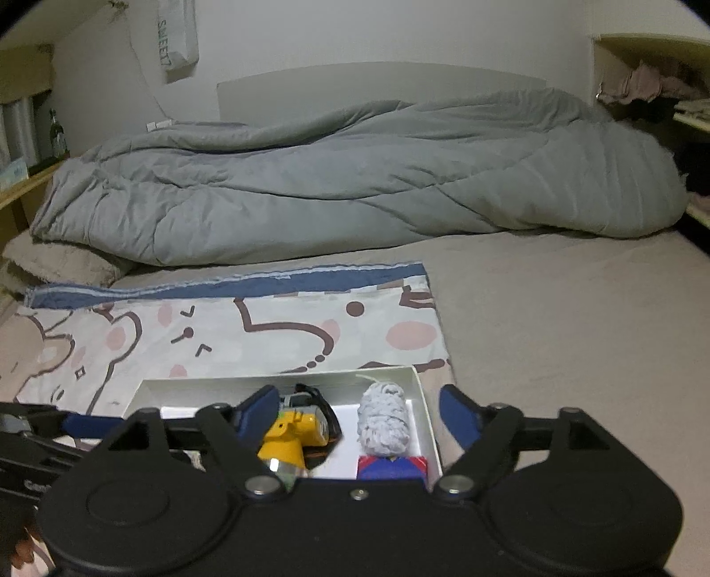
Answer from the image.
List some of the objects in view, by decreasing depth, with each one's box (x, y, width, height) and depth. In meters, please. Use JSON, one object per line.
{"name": "gray comforter", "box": [32, 90, 654, 175], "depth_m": 0.616}
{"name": "cartoon print blanket", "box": [0, 264, 460, 200], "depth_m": 0.413}
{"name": "white box", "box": [124, 366, 318, 121], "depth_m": 0.334}
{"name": "white yarn bundle", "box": [358, 381, 52, 76], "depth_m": 0.277}
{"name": "blue and red box", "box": [357, 456, 71, 27], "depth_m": 0.262}

